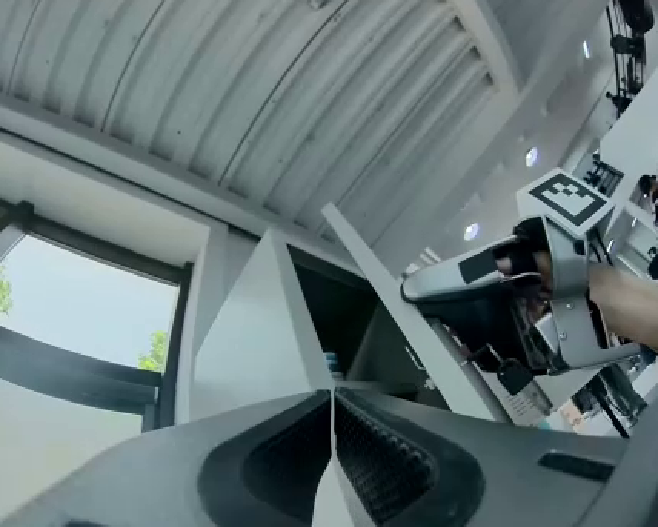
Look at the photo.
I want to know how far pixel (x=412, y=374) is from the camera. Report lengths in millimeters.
401 millimeters

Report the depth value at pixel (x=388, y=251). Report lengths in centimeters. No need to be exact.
176 centimeters

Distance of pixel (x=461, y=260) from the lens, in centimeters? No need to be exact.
17 centimeters

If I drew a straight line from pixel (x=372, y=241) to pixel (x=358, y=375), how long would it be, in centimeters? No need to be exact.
148 centimeters

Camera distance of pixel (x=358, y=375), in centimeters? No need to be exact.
49 centimeters

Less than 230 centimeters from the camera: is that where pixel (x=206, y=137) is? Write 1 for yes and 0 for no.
1

